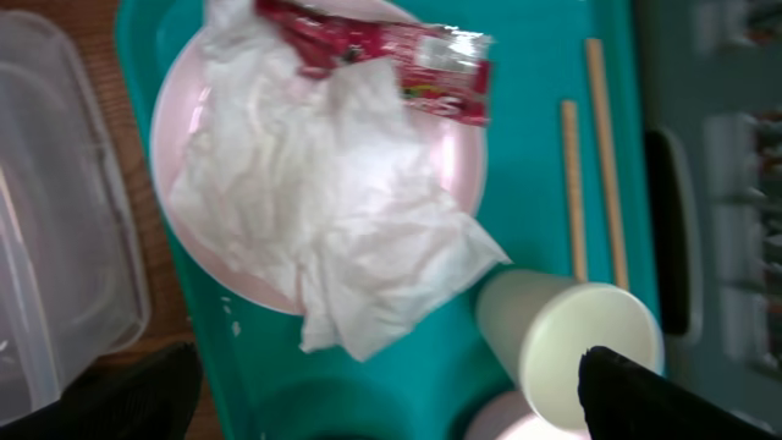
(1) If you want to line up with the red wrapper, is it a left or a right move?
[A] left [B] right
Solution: [B] right
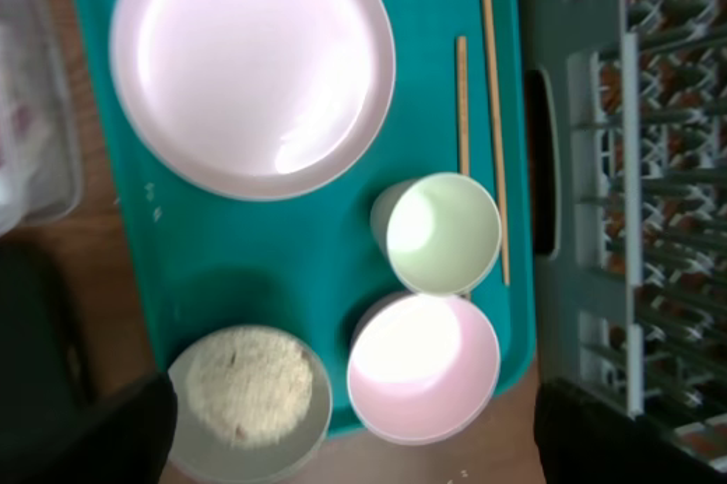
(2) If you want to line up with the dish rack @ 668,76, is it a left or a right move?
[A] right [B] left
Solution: [A] right
